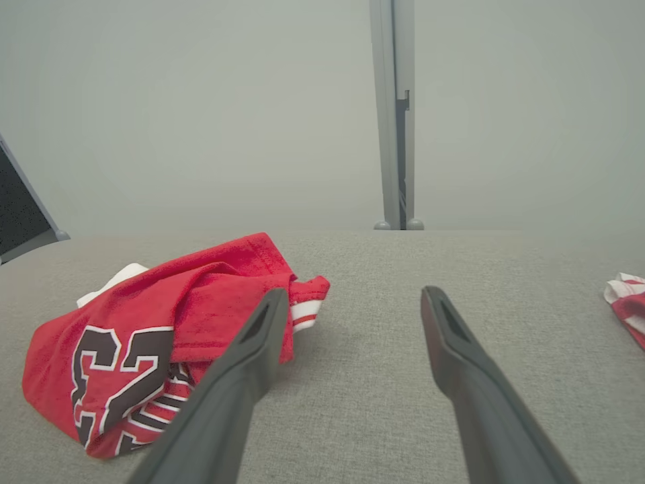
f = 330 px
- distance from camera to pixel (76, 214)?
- Around 100.1 cm.
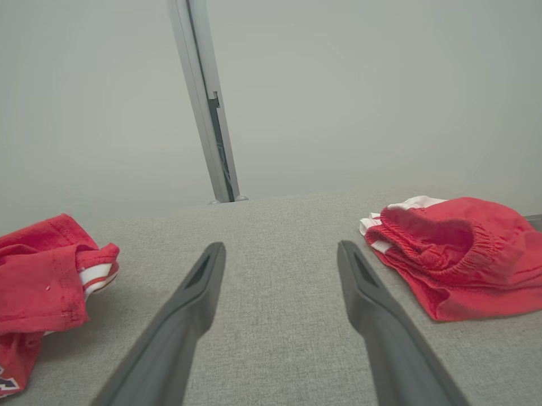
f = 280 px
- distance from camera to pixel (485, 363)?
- Around 17.5 cm.
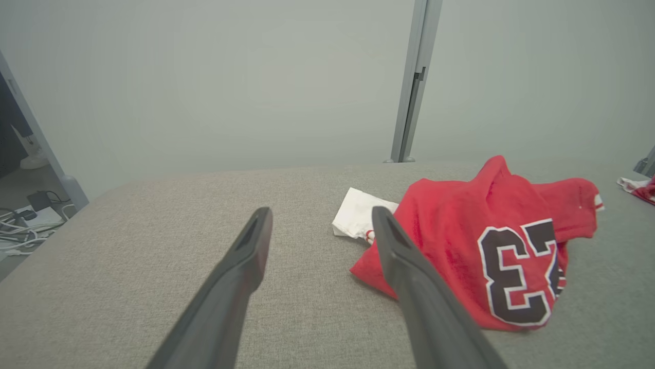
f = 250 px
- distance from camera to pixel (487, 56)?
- Around 68.2 cm.
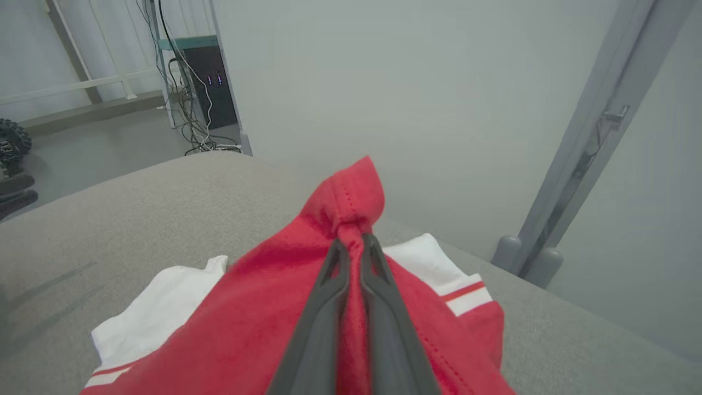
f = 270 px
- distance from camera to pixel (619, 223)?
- Around 41.6 cm.
